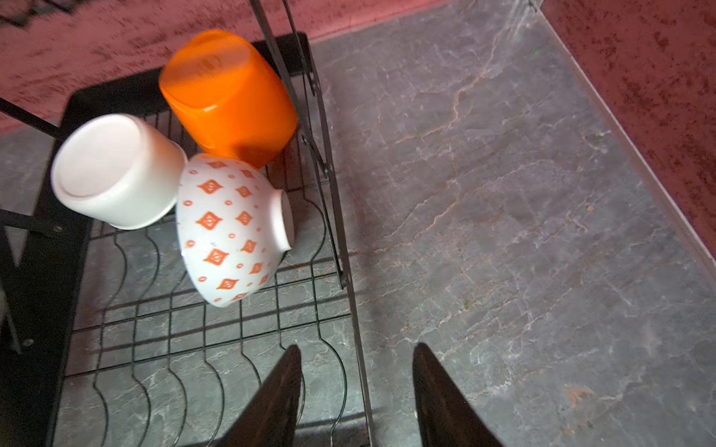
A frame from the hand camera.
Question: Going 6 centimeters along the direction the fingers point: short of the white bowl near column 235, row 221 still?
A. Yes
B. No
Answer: A.

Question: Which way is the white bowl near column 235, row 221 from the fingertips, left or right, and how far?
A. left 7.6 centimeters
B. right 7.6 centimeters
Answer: A.

